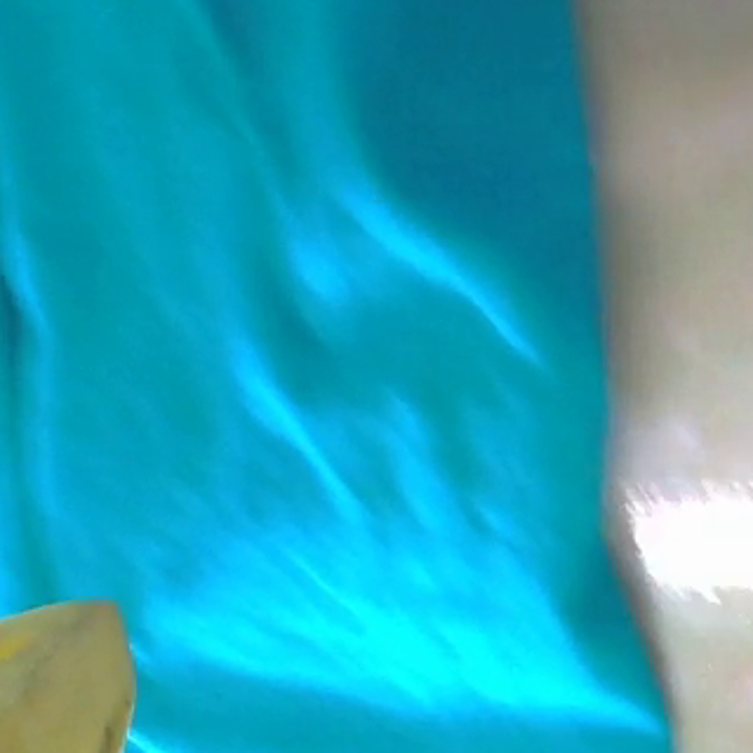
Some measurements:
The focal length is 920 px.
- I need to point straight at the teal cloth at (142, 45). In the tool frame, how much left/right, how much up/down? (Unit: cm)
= left 5.3, up 4.3
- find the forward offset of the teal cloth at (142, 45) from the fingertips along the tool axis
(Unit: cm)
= 8.7
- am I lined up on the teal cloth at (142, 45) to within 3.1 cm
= Nope
